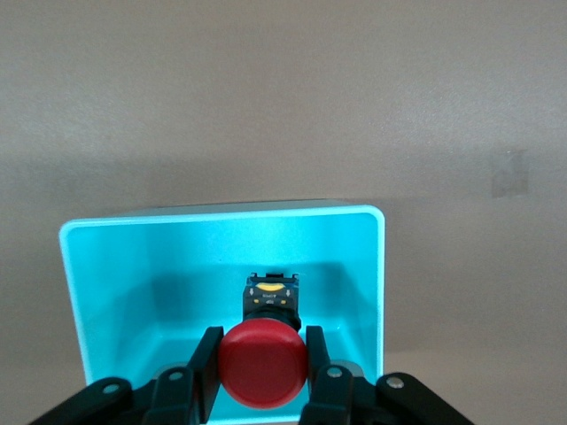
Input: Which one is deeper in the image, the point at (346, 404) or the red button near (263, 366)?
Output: red button near (263, 366)
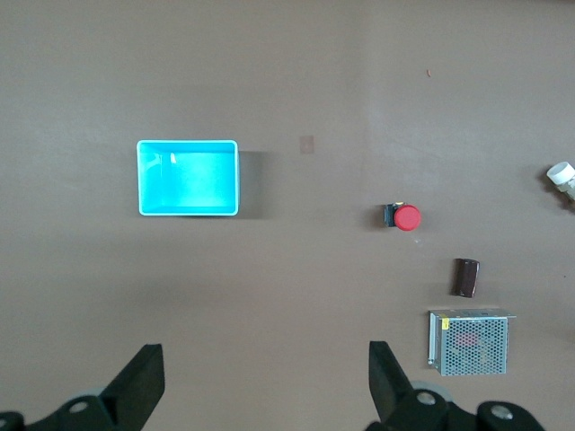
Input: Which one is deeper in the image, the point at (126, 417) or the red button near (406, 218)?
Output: red button near (406, 218)
